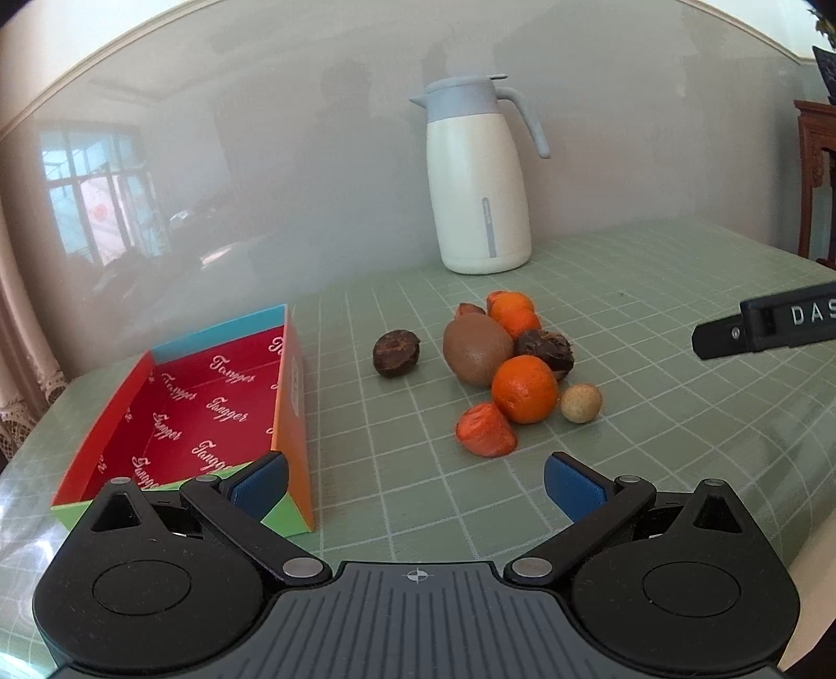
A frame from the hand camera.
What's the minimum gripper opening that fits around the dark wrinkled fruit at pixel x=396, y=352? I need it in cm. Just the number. 3.9
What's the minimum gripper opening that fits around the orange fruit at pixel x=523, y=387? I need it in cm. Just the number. 4.0
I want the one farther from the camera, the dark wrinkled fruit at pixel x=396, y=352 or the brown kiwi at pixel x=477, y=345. dark wrinkled fruit
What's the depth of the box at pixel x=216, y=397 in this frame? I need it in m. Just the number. 0.344
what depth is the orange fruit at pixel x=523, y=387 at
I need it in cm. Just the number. 22.6
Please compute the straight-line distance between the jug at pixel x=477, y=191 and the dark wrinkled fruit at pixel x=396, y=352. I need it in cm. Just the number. 25.5
